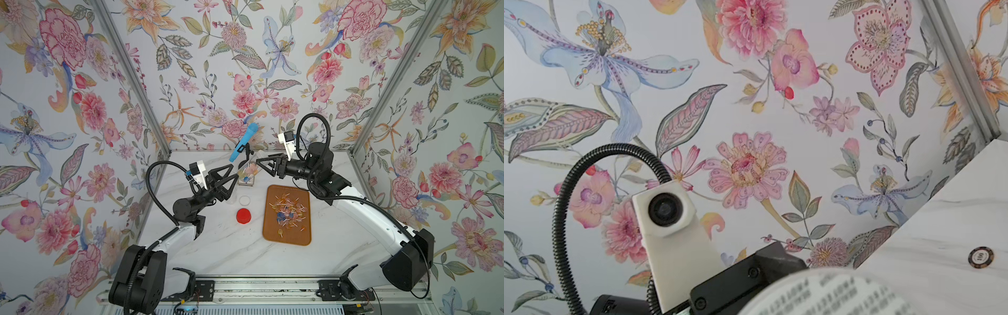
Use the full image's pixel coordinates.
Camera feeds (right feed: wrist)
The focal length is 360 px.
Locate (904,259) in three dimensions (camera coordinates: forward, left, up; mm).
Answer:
(622, -283, -180)

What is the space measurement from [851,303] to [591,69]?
0.647 m

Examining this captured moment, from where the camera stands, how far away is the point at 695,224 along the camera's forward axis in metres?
0.260

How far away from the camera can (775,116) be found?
0.690 m

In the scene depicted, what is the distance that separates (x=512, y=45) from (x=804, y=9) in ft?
1.465

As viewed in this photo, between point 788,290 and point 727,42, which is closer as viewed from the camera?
point 788,290

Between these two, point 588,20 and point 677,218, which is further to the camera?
point 588,20

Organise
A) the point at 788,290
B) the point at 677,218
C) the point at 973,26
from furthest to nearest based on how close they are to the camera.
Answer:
the point at 973,26 > the point at 677,218 > the point at 788,290

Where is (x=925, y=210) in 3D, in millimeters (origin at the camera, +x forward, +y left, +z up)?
(675, -353, -101)

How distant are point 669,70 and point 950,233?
21.99 inches

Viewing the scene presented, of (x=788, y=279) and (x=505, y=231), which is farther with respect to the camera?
(x=505, y=231)

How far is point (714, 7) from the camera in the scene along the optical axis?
0.642 metres

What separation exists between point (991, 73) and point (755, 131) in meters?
0.479

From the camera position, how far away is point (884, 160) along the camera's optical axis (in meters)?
0.736

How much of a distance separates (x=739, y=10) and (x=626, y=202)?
36.8 centimetres

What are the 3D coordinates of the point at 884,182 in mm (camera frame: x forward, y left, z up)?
(747, -289, -51)

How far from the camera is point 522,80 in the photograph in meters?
0.630

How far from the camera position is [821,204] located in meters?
0.739

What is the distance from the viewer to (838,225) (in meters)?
0.754

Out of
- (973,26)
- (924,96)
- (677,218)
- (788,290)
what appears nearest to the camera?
(788,290)

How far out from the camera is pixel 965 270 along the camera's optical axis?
50.4cm

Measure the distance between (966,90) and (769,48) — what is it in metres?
0.426

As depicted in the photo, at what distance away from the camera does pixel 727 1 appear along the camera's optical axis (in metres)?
0.643
